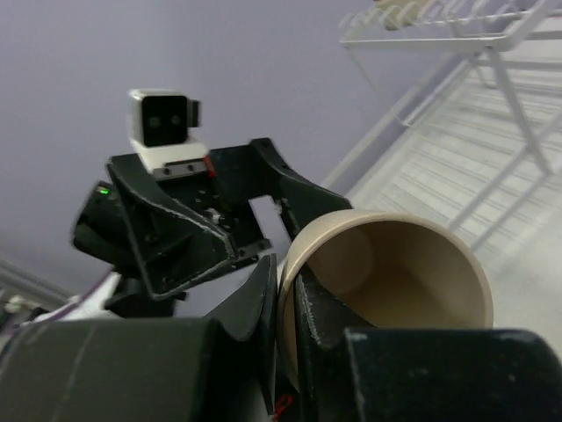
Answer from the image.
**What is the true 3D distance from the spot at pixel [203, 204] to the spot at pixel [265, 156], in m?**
Around 0.066 m.

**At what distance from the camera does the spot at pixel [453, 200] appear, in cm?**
It's 51.9 cm away.

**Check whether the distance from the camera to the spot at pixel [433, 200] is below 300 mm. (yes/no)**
no

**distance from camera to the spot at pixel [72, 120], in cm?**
55.3 cm, roughly.

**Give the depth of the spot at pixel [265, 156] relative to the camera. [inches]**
11.4 in or so.

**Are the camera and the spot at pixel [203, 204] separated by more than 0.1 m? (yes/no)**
yes

